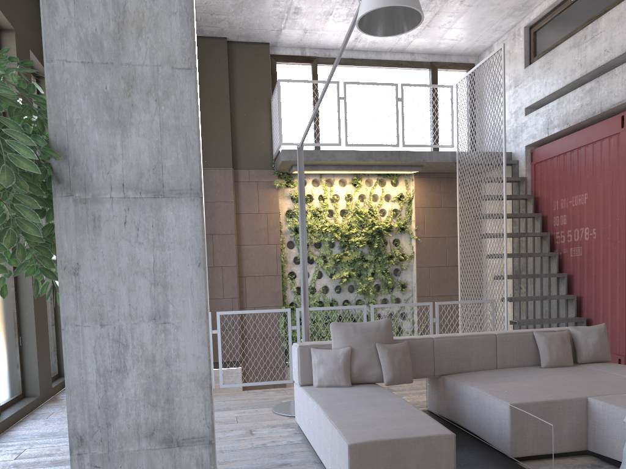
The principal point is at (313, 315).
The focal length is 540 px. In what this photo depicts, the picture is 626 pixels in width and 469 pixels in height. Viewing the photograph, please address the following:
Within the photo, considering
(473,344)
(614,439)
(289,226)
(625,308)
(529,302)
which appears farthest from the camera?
(289,226)

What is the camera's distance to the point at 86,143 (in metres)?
1.49

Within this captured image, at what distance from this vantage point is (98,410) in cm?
153

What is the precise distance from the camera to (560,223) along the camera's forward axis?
754cm

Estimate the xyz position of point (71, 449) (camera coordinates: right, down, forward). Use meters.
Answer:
(-0.69, 0.38, 1.53)

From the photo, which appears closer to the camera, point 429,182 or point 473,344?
point 473,344

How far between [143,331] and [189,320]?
0.13 m

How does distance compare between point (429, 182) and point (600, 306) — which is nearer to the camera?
point (600, 306)

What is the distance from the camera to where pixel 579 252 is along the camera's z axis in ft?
23.6

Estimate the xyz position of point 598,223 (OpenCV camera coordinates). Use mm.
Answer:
(3622, -1170, 6809)

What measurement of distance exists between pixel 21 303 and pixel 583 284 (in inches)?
277

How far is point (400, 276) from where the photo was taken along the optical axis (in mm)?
9246

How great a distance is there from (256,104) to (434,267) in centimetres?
396

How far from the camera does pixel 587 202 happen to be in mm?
6997

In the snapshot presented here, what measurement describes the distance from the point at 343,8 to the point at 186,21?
6954 millimetres

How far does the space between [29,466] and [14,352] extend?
8.00ft

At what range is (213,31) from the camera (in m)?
8.04

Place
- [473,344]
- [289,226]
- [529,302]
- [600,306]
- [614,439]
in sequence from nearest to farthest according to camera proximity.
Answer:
[614,439] < [473,344] < [600,306] < [529,302] < [289,226]

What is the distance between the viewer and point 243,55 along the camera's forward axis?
27.6 feet

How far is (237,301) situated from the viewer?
848 centimetres

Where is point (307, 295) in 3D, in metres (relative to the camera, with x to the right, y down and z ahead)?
(-0.05, -0.21, 5.55)

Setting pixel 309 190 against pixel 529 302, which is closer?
pixel 529 302

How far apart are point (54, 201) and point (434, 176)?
27.3 ft
